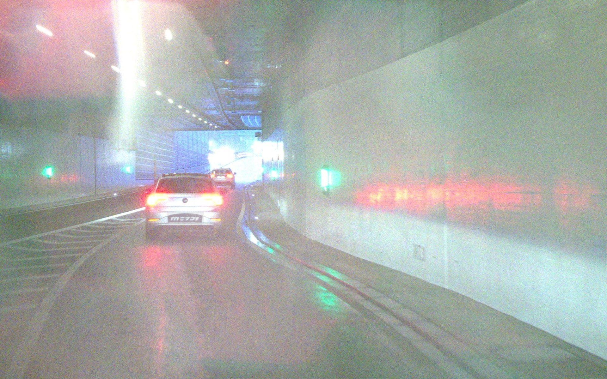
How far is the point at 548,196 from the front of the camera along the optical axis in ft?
31.8

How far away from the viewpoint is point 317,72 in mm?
22543

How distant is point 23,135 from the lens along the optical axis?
40.0 meters

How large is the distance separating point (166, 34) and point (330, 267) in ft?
41.0

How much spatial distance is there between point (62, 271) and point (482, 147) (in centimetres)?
777

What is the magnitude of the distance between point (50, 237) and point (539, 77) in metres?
16.3

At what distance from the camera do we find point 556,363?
864 centimetres

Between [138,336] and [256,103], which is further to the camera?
[256,103]

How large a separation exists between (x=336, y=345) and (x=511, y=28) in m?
3.64

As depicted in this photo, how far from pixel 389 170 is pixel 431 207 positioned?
2516mm

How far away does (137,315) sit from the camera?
447 inches

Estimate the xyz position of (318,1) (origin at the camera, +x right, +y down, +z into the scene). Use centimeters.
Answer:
(36, -375, 2221)

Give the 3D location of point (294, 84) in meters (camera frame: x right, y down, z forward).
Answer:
(-0.17, -2.65, 28.47)

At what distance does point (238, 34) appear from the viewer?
28426 millimetres

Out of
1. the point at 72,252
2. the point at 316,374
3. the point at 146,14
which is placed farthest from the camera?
the point at 146,14

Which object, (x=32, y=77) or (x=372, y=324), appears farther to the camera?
(x=32, y=77)

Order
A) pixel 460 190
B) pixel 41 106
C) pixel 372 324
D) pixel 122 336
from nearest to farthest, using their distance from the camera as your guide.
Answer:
1. pixel 122 336
2. pixel 372 324
3. pixel 460 190
4. pixel 41 106

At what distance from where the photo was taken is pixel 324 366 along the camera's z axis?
8570 millimetres

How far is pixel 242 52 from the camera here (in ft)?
112

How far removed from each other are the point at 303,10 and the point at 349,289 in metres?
11.3

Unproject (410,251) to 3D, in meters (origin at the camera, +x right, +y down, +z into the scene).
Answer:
(1.54, 0.93, 15.26)

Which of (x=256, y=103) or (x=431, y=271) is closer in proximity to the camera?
(x=431, y=271)

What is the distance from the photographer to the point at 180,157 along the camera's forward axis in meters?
22.3
